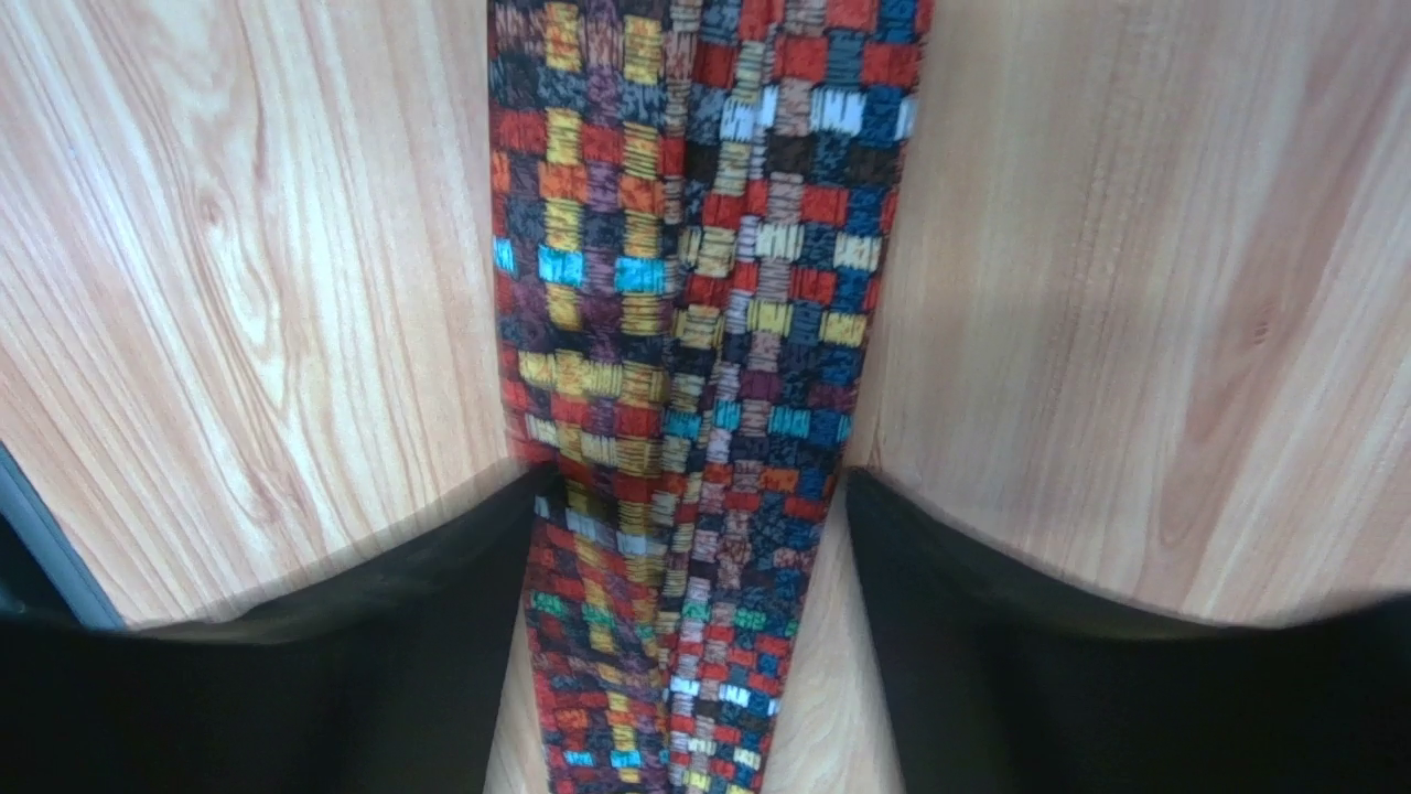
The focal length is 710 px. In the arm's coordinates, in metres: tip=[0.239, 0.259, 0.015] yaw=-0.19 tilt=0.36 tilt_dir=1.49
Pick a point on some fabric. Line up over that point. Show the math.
Fabric: at (702, 119)
Going straight down, the gripper lands at: (693, 476)
Gap right in the picture: about 0.003 m
Gap up in the picture: about 0.071 m
Picture right, in the arm's axes = (cos(yaw), sin(yaw)) = (cos(-0.19), sin(-0.19)) = (0.982, -0.189)
Picture up, in the arm's axes = (-sin(yaw), cos(yaw)) = (0.189, 0.982)
Move = gap right * picture right + gap up * picture up = 0.003 * (0.982, -0.189) + 0.071 * (0.189, 0.982) = (0.016, 0.069) m
Target = tip + move = (0.239, 0.259) + (0.016, 0.069) = (0.255, 0.328) m
Length of the move = sqrt(0.016^2 + 0.069^2) = 0.071 m
Lined up to begin with (within 0.02 m)? 0.071 >= 0.02, so no
